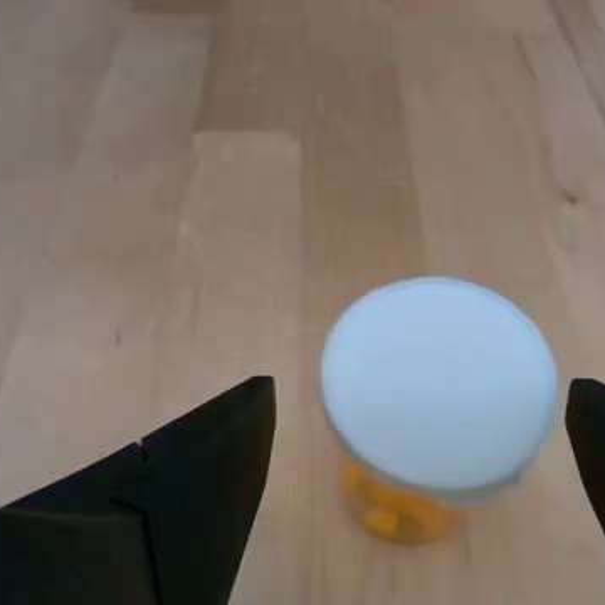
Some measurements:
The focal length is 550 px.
- check: width of the white cap located at (439, 370) < 0.9 inches? (Y/N)
- N.
